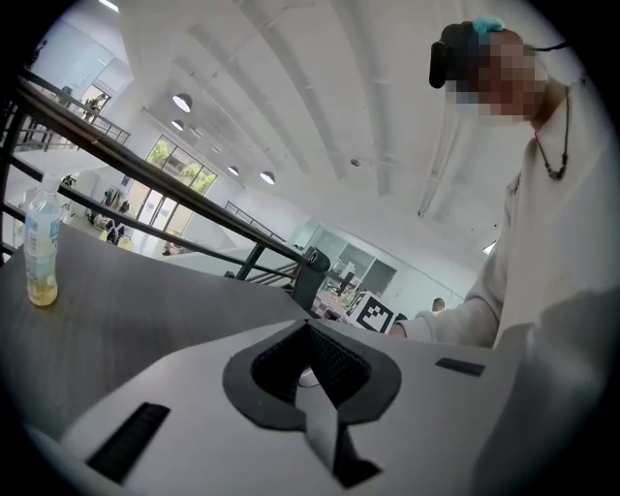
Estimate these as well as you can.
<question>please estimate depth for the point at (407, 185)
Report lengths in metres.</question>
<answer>2.847 metres</answer>
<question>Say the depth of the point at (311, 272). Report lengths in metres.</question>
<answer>1.236 metres</answer>
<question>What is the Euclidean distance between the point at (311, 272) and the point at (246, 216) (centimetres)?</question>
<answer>553.9 centimetres</answer>
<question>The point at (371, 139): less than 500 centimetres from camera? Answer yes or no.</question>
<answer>yes</answer>
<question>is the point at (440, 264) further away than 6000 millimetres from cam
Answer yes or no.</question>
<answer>no</answer>
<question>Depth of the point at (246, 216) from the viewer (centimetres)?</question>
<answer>589.9 centimetres</answer>
